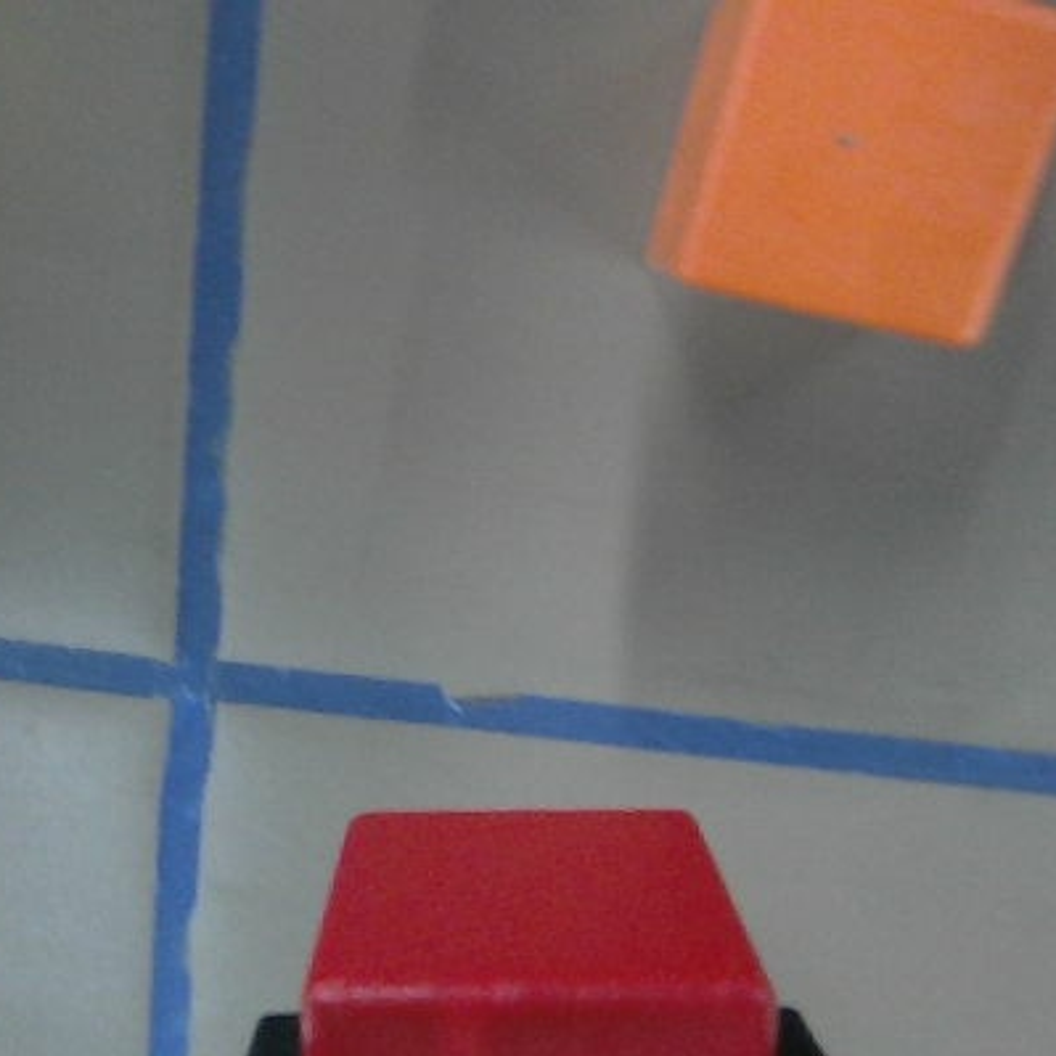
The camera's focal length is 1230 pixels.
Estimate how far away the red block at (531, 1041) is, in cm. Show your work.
Real span ≈ 4.8 cm
Endpoints: (305, 1041), (774, 1041)
Span in pixels = 774 − 305 = 469 px
Distance = focal length × real span ÷ span in pixels = 1230 × 4.8 ÷ 469 = 12.6 cm
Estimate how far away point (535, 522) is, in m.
0.26
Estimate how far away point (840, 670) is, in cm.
26.2
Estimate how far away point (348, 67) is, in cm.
22.8
